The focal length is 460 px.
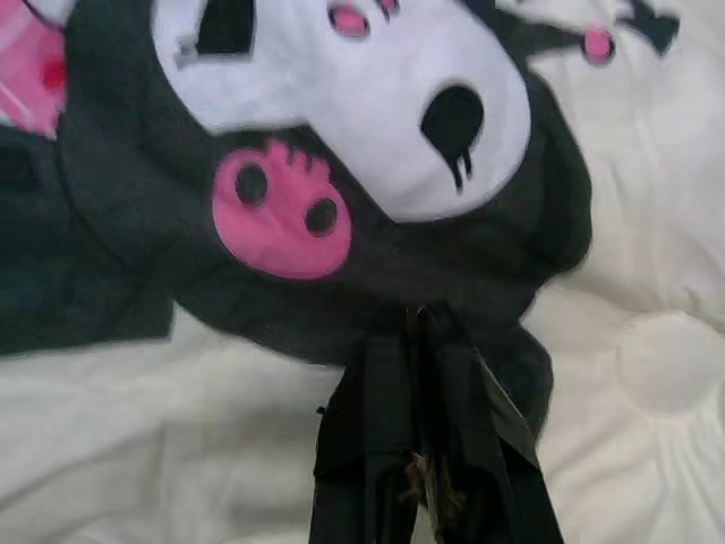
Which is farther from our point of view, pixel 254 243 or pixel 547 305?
pixel 547 305

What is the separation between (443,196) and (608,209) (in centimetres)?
5.8

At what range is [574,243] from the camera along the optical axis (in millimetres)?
124

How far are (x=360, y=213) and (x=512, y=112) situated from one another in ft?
0.172

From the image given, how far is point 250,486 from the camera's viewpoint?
0.341 ft

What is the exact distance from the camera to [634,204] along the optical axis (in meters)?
0.137

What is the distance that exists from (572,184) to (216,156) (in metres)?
0.094

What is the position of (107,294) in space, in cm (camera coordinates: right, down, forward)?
(-5.5, 0.6, 9.9)

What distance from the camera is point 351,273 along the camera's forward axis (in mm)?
109

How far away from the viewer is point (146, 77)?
0.097m

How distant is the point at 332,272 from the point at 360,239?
0.010 m

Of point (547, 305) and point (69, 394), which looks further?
point (547, 305)

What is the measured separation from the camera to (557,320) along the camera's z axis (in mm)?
128

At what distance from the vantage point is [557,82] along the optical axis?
13.1 cm

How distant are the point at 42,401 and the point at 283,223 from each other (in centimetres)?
6.4

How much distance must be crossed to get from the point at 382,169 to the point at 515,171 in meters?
0.036

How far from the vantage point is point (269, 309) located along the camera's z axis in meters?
0.107

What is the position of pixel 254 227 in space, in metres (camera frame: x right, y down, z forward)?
(-0.024, -0.009, 0.103)

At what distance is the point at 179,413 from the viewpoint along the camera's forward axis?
4.05 inches

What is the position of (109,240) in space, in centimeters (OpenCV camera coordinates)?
(-5.3, -0.5, 9.7)
